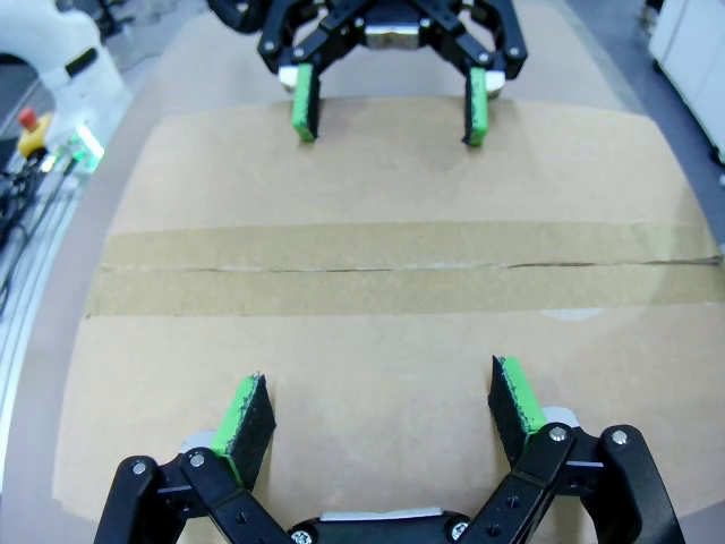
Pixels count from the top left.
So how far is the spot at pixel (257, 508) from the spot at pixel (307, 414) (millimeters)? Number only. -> 73
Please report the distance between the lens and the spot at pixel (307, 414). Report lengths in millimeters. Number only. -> 148
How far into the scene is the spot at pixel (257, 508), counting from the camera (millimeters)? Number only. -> 75
